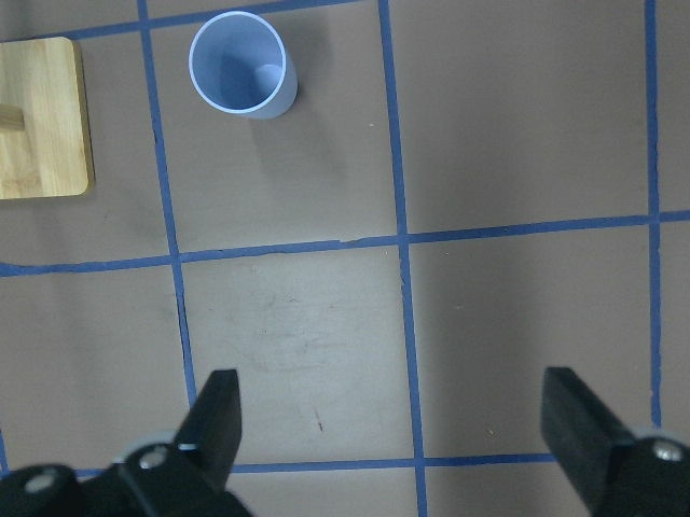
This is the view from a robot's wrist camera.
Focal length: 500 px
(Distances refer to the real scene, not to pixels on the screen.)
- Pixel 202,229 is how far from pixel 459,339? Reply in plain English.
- Close to 11.5 inches.
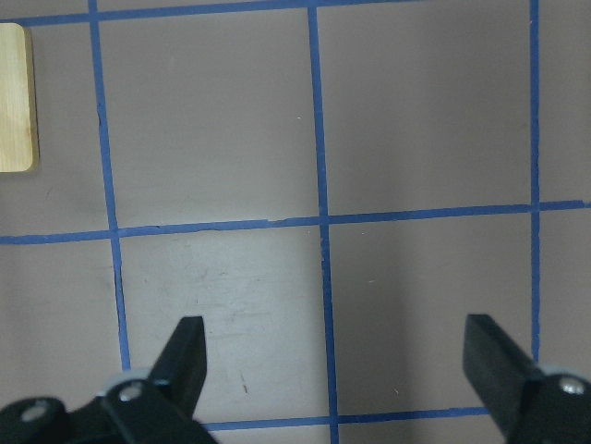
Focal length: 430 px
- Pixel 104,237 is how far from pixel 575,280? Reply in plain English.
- Close to 21.6 inches.
